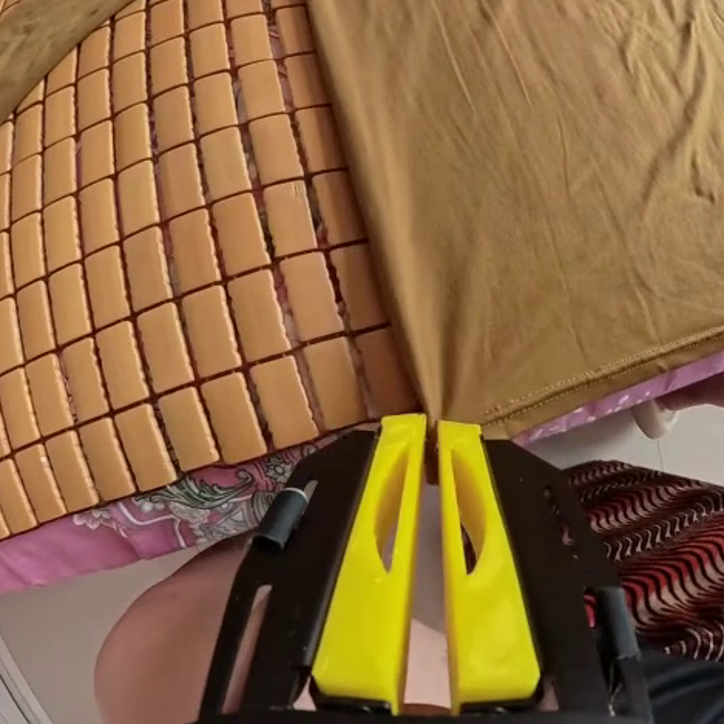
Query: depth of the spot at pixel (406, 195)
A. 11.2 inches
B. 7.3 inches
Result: B.
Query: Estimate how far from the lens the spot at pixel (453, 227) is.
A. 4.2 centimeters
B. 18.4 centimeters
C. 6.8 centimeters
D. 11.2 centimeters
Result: B.
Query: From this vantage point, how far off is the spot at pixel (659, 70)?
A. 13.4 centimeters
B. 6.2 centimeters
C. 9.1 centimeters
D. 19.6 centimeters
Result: D.
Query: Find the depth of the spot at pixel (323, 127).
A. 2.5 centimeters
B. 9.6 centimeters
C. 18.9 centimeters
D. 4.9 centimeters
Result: C.
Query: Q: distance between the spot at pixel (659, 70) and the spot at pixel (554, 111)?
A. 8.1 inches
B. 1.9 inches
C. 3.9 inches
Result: C.
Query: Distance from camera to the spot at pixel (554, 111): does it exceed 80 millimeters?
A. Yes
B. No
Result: A.
